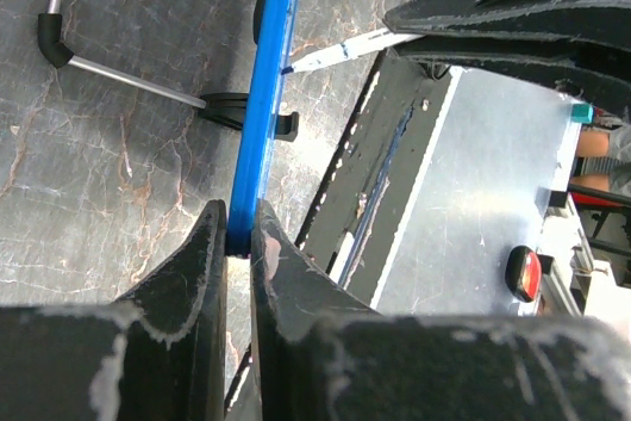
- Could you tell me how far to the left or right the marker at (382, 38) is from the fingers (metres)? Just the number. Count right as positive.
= 0.067
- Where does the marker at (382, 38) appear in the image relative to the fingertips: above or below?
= above
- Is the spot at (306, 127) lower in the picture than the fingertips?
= no
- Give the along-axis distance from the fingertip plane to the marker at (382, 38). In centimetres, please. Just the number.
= 11.2
